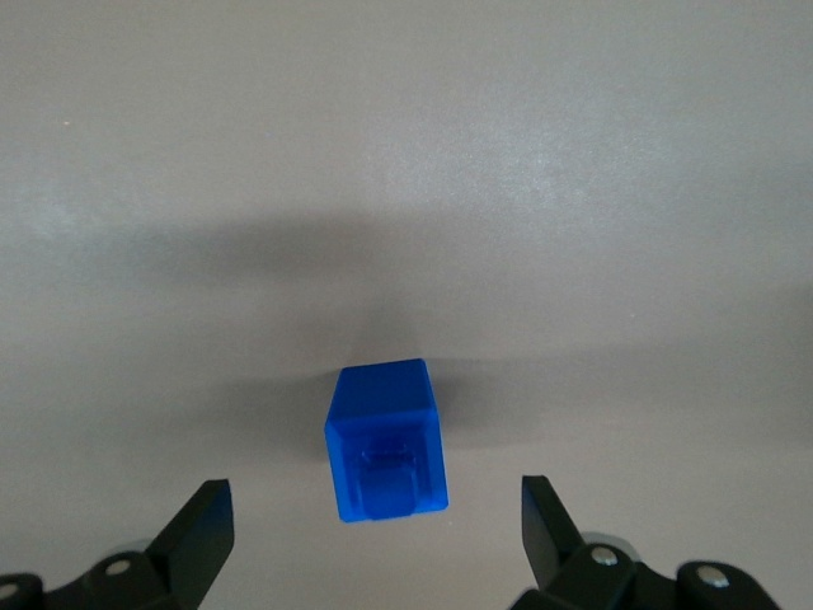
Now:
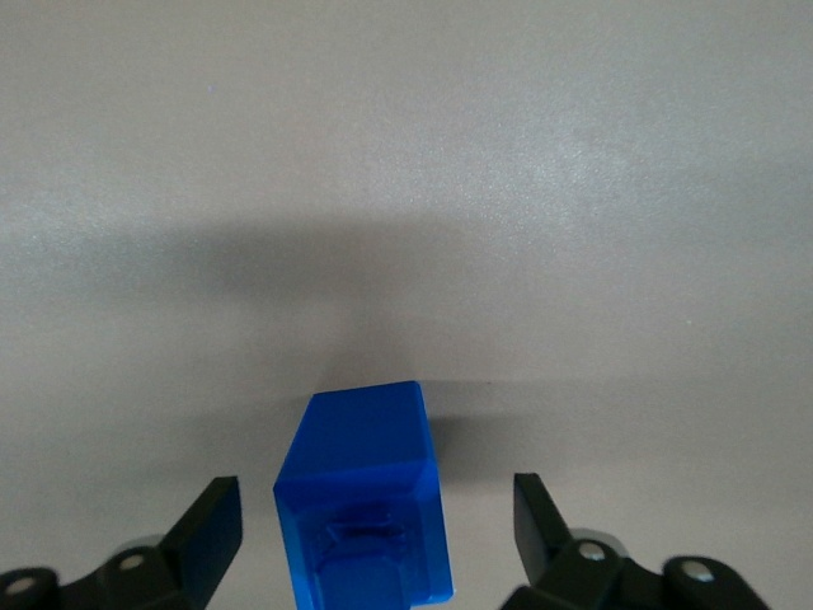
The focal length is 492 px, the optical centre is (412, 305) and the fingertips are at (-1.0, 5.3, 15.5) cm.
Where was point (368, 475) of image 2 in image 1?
[390, 418]
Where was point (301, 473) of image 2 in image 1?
[343, 416]
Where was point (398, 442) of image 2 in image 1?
[409, 399]
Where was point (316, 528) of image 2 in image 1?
[355, 453]
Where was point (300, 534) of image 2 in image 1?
[343, 457]
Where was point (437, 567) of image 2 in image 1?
[437, 483]
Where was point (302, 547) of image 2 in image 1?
[345, 465]
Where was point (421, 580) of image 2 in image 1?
[426, 490]
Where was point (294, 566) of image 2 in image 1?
[337, 478]
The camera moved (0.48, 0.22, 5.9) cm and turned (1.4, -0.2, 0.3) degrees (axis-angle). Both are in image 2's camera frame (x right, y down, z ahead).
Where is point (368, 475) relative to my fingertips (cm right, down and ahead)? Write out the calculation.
Same point in image 1: (390, 418)
Lens distortion: small
Corrected for the turn = (390, 418) rotated by (-1.4, 0.2, -0.3) degrees = (392, 431)
Parallax in y = 431 - 475 = -44 px
Pixels from centre = 431 - 305 = 126 px
Depth = (focal length * move down - pixels from centre * move ahead) / parallax = (492 * 0.22 - 126 * 5.9) / (-44) = (108.24 - 743.4) / (-44) = -635.16 / (-44) = 14.4 cm
Right of the camera = (x - centre x) * depth / focal length = (368 - 412) * 14.4 / 492 = -1.3 cm
Down from the camera = (y - centre y) * depth / focal length = (475 - 305) * 14.4 / 492 = 5.0 cm
Offset = (right, down, depth) - fingertips = (-1.3, 5.0, 14.4) - (-1.0, 5.3, 15.5) = (-0.3, -0.3, -1.1) cm
Would closing now pinch that exact spot? yes
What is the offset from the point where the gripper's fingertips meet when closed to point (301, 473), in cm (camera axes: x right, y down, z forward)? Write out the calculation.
Same point in image 1: (343, 416)
Lens distortion: small
Corrected for the turn = (343, 416) rotated by (-1.4, 0.2, -0.3) degrees = (345, 429)
Parallax in x = 345 - 301 = 44 px
Pixels from centre = 345 - 412 = -67 px
Depth = (focal length * move right - pixels from centre * move ahead) / parallax = (492 * 0.48 - (-67) * 5.9) / 44 = (236.16 - (-395.3)) / 44 = 631.46 / 44 = 14.4 cm
Right of the camera = (x - centre x) * depth / focal length = (301 - 412) * 14.4 / 492 = -3.2 cm
Down from the camera = (y - centre y) * depth / focal length = (473 - 305) * 14.4 / 492 = 4.9 cm
Offset = (right, down, depth) - fingertips = (-3.2, 4.9, 14.4) - (-1.0, 5.3, 15.5) = (-2.2, -0.4, -1.1) cm
Would closing now pinch that exact spot? maybe
